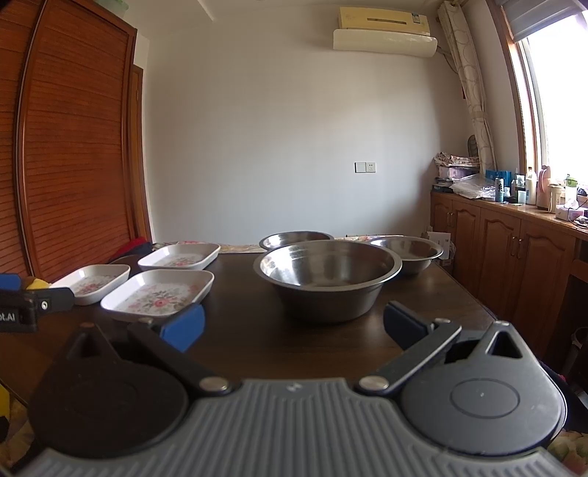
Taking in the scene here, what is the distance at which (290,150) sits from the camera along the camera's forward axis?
2.127 metres

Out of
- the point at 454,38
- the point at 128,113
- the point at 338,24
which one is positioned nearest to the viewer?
the point at 128,113

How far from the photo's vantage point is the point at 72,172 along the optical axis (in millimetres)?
821

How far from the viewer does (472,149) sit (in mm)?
1880

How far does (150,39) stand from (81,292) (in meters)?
2.847

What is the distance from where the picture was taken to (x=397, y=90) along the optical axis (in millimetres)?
1935

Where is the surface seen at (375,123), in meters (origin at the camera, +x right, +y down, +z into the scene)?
(0.641, -0.975, 2.026)

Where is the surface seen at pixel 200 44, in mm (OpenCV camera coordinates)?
(-892, -1822, 1909)

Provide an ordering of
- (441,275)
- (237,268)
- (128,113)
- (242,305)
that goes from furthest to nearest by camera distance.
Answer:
(128,113)
(237,268)
(441,275)
(242,305)

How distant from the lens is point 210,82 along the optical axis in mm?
2005

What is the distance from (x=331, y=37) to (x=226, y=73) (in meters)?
0.967

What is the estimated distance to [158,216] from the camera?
232.8 cm

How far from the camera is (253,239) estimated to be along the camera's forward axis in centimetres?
232.9

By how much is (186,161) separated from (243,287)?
215.4 cm

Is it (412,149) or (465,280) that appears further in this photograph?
(412,149)

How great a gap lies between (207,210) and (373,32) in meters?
2.063

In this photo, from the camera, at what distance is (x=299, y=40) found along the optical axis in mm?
1874

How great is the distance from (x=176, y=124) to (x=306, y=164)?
1.237 m

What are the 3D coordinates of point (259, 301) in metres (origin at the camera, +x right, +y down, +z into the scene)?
(-0.049, 0.078, 0.345)

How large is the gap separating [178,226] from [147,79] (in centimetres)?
152.0

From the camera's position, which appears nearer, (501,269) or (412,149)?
(501,269)

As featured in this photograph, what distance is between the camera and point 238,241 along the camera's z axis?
2.342 meters

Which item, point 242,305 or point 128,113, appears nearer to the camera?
point 242,305
